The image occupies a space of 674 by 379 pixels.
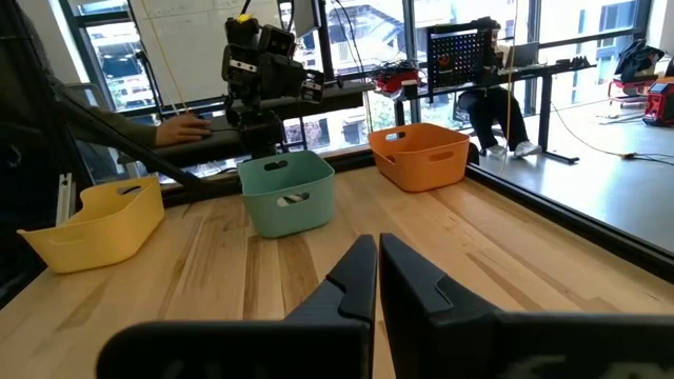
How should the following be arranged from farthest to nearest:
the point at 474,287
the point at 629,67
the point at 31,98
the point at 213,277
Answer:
the point at 629,67 > the point at 31,98 > the point at 213,277 > the point at 474,287

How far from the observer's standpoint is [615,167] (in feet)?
8.433

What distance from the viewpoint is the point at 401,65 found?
8.972ft

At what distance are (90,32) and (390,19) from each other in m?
2.843

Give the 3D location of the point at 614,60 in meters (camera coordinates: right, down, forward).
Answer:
(3.396, -1.616, 4.243)

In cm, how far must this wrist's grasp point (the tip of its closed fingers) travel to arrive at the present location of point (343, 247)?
36.2

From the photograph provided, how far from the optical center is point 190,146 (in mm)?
967

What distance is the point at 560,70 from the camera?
258.2 centimetres

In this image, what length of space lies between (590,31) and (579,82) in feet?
2.065

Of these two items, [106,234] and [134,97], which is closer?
[106,234]

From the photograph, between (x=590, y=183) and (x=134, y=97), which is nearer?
(x=590, y=183)

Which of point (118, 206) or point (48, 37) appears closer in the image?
point (118, 206)

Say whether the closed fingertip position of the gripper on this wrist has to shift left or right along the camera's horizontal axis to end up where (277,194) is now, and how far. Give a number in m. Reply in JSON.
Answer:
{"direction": "left", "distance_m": 0.104}

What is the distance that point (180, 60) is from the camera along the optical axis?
9.165ft

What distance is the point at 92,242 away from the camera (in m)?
0.479

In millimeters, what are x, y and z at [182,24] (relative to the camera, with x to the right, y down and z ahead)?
(-1297, -1325, 2728)

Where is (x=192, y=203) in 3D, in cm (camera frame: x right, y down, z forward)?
(-31.8, 3.0, 71.6)

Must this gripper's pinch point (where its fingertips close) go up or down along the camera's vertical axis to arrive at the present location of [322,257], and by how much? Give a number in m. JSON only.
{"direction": "down", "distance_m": 0.072}

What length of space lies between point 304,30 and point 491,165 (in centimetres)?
235.4

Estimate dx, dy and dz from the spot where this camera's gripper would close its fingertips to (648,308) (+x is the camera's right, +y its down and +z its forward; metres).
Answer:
(0.257, 0.087, 0.189)

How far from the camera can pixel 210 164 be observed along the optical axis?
1001 millimetres

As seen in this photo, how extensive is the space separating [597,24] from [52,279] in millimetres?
5439

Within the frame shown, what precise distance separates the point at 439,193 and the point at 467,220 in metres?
0.107

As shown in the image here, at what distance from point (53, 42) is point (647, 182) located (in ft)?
15.103

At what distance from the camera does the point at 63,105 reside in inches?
24.07

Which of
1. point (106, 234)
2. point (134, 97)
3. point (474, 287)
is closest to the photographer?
point (474, 287)

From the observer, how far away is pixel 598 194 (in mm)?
2231
